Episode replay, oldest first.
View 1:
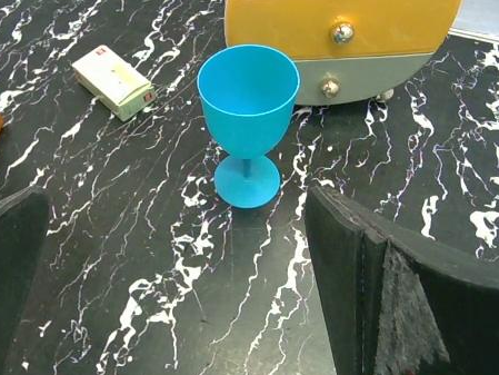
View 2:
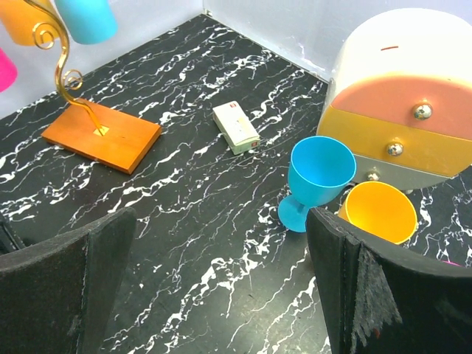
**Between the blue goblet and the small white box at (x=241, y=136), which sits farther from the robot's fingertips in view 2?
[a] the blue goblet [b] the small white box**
b

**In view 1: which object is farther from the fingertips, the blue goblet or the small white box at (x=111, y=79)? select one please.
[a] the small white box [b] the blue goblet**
a

